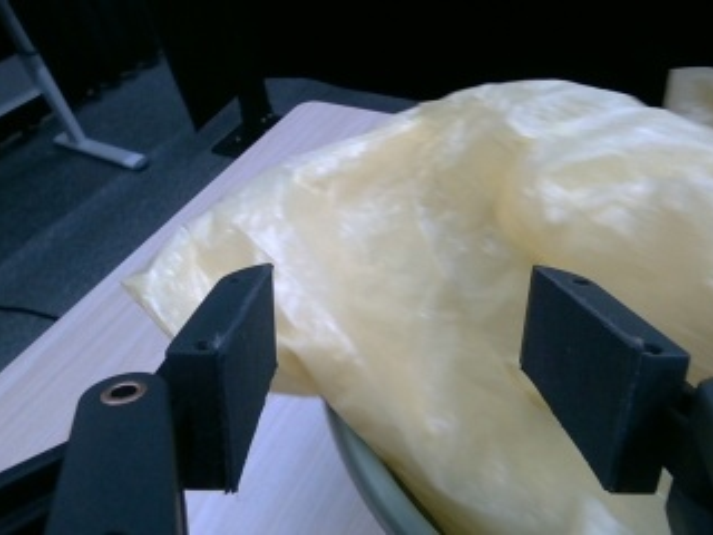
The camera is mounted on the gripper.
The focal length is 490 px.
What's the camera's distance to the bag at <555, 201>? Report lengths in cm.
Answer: 14.1
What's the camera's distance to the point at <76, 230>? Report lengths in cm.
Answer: 162.9
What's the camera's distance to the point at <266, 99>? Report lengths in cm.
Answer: 177.5
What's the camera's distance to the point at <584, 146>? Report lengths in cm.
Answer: 14.6
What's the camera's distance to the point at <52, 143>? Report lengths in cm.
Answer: 205.2
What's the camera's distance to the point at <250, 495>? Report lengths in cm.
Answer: 32.9
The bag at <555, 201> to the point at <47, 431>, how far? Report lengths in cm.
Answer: 40.8
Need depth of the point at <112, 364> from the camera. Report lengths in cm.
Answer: 41.4
